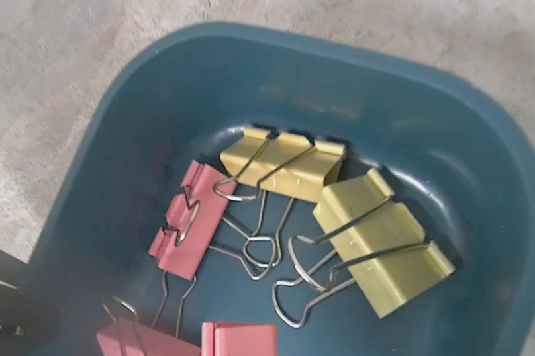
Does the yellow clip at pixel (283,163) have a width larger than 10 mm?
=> yes
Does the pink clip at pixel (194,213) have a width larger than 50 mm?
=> no
